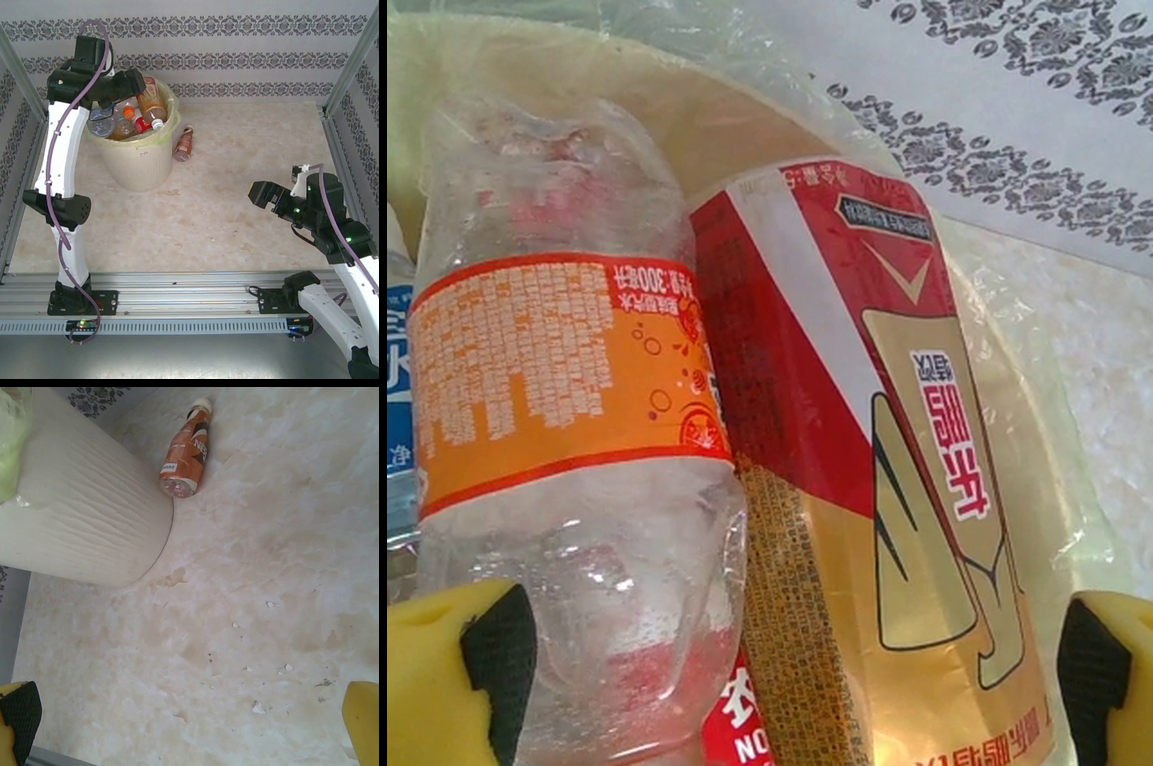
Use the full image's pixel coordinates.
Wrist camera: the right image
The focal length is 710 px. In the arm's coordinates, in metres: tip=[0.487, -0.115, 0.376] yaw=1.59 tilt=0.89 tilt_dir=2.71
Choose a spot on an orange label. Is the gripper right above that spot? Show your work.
Orange label: at (561, 372)
Going straight down, the gripper lands at: (694, 612)
Gap right in the picture ≈ -0.028 m
Gap up in the picture ≈ 0.041 m
Picture right, in the arm's axes = (cos(yaw), sin(yaw)) = (cos(1.59), sin(1.59)) = (-0.019, 1.000)
Picture up, in the arm's axes = (-sin(yaw), cos(yaw)) = (-1.000, -0.019)
Move = gap right × picture right + gap up × picture up = -0.028 × (-0.019, 1.000) + 0.041 × (-1.000, -0.019) = (-0.040, -0.029) m
Target = tip + move = (0.487, -0.115) + (-0.040, -0.029) = (0.447, -0.144) m
Length of the move = √((-0.040)² + (-0.029)²) = 0.049 m
Lined up (within 0.02 m)? 0.049 ≥ 0.02, so no
